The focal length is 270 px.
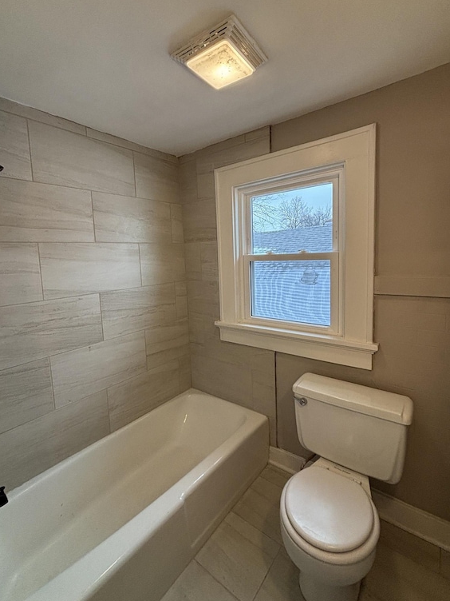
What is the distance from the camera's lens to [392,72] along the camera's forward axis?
1.20 m

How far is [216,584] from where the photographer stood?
4.29 ft

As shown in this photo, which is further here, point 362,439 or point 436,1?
point 362,439

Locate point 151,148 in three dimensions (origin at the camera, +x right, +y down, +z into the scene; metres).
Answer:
(-0.53, -1.11, 1.90)

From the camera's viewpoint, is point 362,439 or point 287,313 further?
point 287,313

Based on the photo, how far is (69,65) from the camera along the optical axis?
40.6 inches

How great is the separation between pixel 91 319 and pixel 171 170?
4.13 feet

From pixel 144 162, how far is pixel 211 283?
993mm

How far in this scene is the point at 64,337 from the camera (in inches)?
60.3

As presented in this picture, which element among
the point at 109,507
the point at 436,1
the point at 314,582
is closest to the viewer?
the point at 436,1

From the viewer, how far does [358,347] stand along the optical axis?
152 cm

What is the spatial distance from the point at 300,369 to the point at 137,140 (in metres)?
1.86

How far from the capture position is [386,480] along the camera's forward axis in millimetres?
1374

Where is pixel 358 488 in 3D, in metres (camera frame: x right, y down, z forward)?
(0.60, 0.84, 1.31)

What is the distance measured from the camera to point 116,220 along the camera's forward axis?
1737 mm

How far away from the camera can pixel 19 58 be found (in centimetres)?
98

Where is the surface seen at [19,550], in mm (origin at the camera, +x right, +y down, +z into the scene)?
(-967, 1163, 1312)

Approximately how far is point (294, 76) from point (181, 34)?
1.79ft

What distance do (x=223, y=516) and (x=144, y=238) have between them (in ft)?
5.82

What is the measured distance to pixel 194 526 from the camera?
1.41 meters

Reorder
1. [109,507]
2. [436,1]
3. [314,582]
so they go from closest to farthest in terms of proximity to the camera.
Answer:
[436,1] → [314,582] → [109,507]

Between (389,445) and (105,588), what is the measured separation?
128 centimetres
